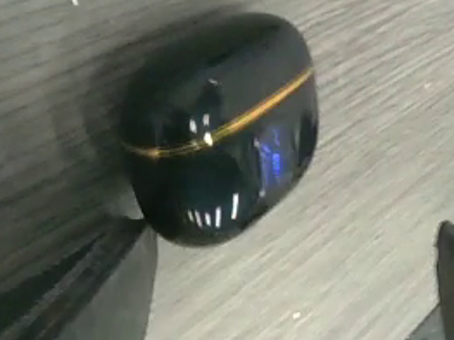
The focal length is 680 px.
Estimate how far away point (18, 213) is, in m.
0.129
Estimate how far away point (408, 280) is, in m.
0.268
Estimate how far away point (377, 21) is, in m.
0.208
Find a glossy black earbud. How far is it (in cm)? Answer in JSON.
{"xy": [221, 111], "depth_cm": 13.1}
